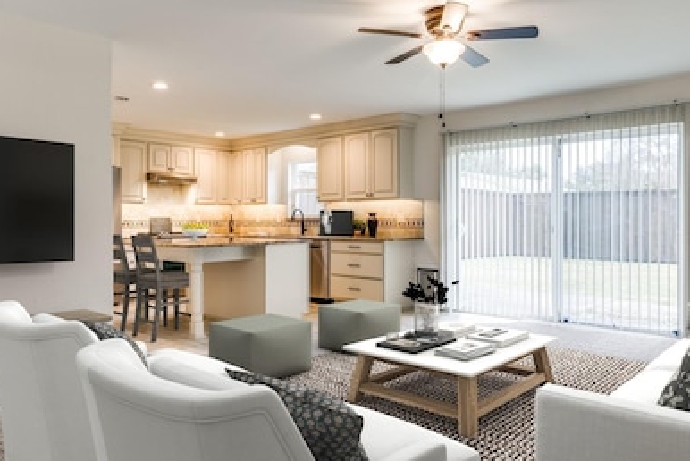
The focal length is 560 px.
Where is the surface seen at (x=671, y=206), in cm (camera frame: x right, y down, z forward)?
(304, -23, 518)

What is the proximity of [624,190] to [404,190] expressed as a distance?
8.33ft

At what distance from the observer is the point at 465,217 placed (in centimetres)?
674

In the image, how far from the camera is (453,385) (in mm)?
3703

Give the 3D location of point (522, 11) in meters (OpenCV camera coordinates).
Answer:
(1.11, -1.37, 3.45)

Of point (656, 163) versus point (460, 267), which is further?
point (460, 267)

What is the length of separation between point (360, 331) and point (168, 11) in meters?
2.72

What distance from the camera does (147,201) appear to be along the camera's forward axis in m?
8.13

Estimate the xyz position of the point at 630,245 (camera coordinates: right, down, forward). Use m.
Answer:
(2.78, 0.15, 5.44)

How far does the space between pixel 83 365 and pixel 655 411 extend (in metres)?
1.55

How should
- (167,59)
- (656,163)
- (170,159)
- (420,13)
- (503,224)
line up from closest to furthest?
(420,13), (167,59), (656,163), (503,224), (170,159)

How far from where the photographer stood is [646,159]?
532 cm

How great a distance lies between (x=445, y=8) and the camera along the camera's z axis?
3.17m

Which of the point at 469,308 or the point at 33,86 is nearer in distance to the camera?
the point at 33,86

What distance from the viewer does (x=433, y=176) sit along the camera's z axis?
702 centimetres

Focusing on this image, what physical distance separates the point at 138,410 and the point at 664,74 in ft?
17.6

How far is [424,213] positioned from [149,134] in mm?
4044

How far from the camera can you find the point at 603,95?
5.58 metres

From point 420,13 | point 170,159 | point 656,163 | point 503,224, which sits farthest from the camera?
point 170,159

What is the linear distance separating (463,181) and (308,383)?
376 centimetres

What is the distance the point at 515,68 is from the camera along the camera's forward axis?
4.81m

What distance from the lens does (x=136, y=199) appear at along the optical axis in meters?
7.80
